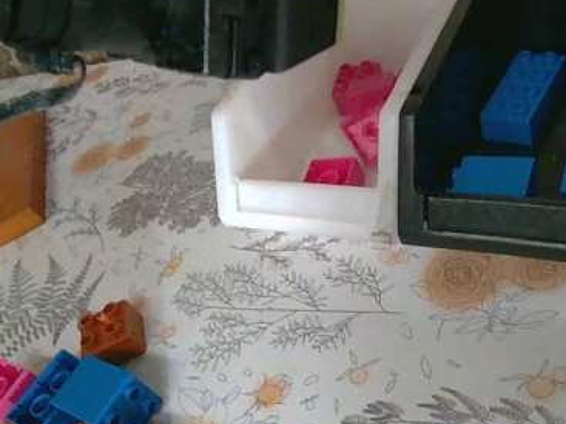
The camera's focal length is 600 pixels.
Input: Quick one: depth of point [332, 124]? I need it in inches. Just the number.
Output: 17.7
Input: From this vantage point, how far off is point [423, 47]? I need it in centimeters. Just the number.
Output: 33.2
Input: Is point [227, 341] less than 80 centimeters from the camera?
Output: Yep.
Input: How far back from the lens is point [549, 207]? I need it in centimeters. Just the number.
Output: 26.5
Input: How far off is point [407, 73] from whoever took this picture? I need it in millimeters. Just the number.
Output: 320
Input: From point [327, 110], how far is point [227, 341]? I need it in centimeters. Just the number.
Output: 19.1
